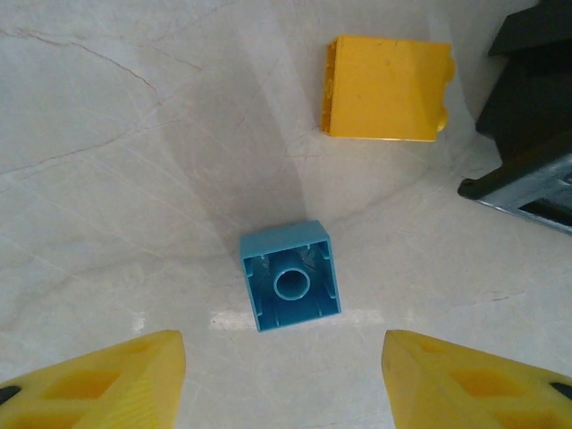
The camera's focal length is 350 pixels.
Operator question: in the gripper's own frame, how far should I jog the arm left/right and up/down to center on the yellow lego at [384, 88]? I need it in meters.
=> 0.034m to the right / 0.060m up
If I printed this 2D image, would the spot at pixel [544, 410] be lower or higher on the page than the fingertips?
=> lower
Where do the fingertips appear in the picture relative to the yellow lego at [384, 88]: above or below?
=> below
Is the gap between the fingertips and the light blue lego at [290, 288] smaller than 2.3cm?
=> no
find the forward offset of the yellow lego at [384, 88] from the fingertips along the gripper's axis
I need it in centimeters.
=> 5.4cm
